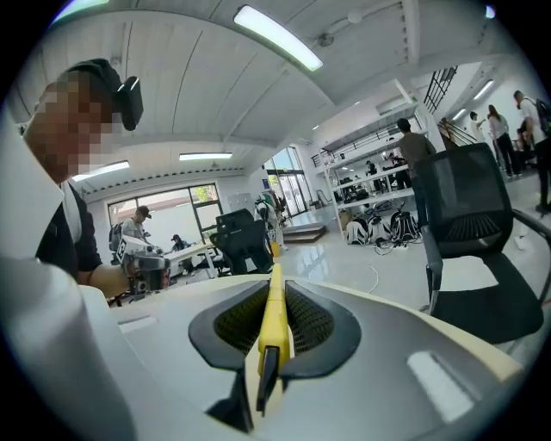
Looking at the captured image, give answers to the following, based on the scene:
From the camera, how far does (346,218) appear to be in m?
2.23

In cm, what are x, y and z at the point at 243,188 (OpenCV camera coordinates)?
(-129.8, -116.0, 486.8)

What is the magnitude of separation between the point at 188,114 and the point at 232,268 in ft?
8.10

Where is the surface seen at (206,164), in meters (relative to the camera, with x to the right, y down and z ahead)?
(-2.146, -1.646, 3.507)

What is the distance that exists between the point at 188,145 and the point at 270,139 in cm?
215.7

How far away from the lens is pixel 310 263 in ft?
6.49

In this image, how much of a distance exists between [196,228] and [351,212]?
176.10 inches

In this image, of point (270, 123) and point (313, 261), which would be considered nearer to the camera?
point (313, 261)

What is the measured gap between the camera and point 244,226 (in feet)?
3.62

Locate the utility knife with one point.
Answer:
[274,335]

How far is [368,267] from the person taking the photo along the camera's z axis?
4.272 feet

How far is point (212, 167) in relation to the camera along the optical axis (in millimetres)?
3883

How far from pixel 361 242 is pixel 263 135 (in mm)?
3290

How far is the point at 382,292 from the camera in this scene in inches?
34.48

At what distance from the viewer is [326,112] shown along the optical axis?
2.35 metres

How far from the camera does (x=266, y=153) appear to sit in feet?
12.75

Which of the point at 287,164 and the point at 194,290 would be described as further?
the point at 287,164

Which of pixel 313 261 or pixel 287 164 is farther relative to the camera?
pixel 287 164
